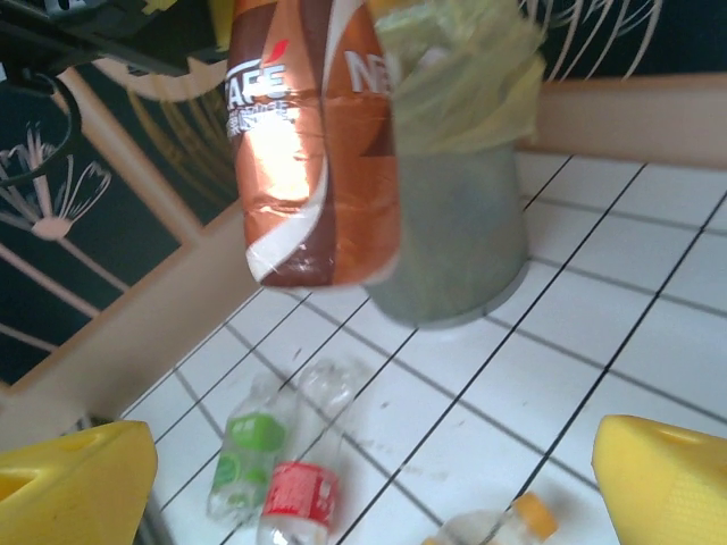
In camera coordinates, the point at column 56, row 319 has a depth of 63.4 cm.
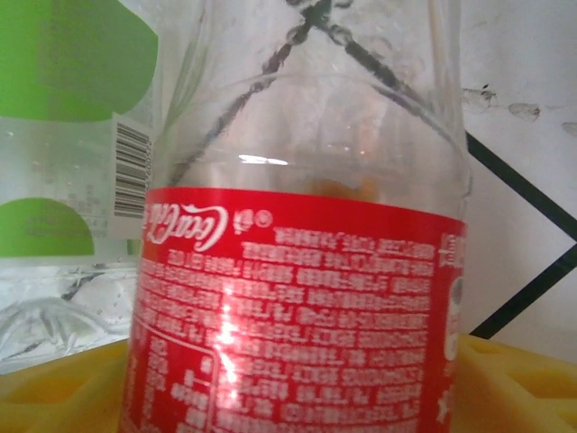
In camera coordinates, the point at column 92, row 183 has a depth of 8.8 cm.
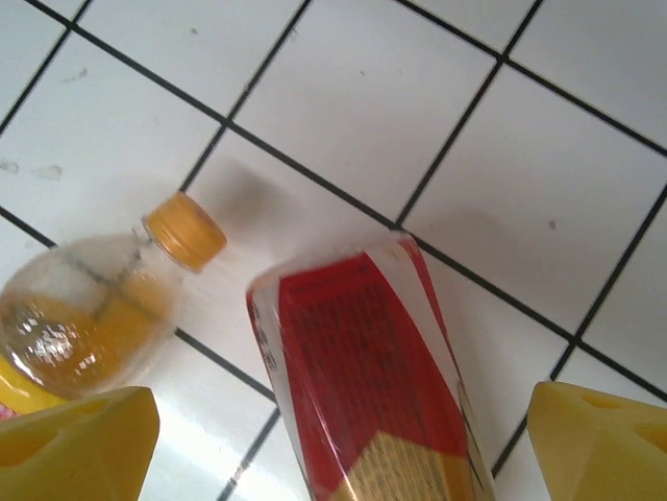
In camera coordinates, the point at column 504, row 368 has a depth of 19.2 cm.
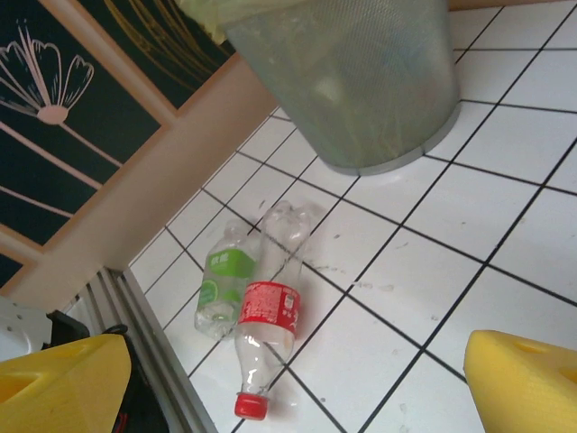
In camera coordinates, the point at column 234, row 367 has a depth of 40.8 cm.
